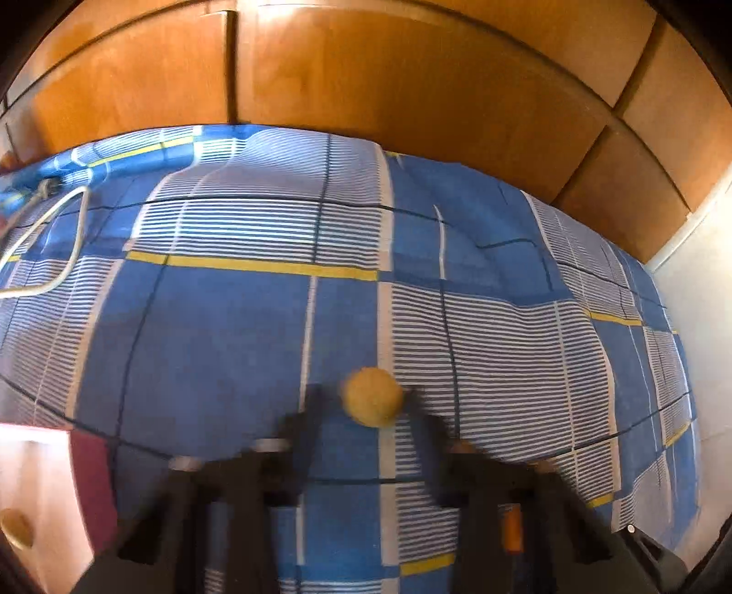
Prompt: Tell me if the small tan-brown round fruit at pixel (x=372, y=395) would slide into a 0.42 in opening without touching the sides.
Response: No

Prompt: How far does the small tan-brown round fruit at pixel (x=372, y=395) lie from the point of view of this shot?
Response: 4.5 in, roughly.

